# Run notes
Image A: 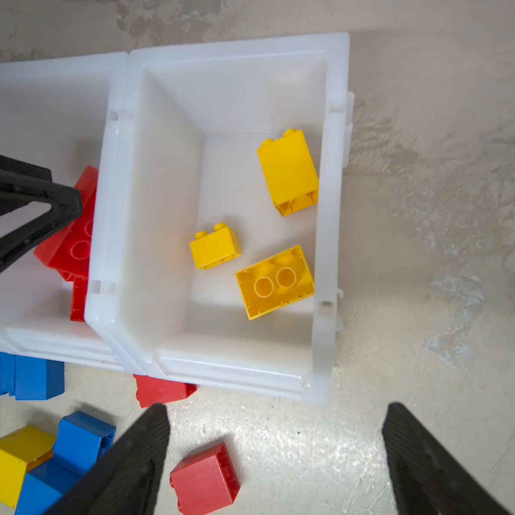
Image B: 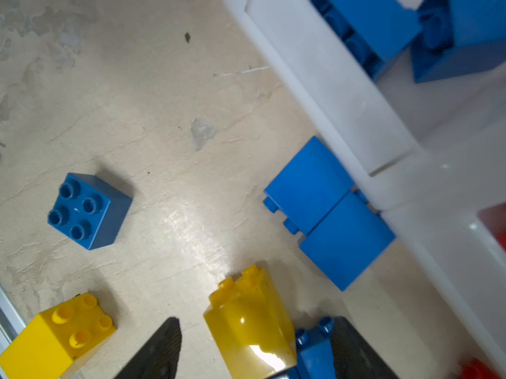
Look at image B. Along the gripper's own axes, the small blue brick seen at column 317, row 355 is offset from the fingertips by 34mm to the right, 38mm down and 15mm forward.
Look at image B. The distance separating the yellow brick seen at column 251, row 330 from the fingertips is 21mm.
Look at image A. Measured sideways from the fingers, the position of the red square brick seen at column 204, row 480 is 49mm to the left.
